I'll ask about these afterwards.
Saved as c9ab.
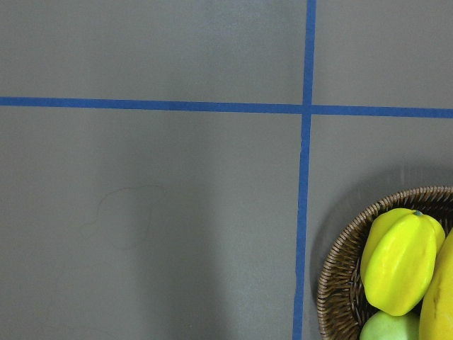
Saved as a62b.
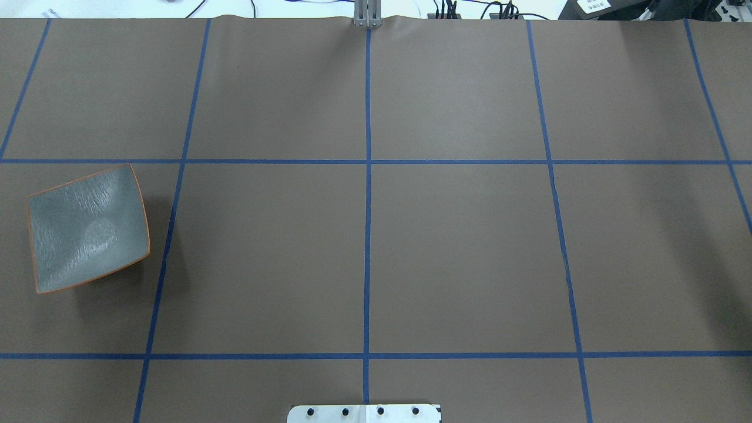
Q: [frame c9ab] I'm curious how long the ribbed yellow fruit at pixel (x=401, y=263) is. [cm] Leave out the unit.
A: 9.7
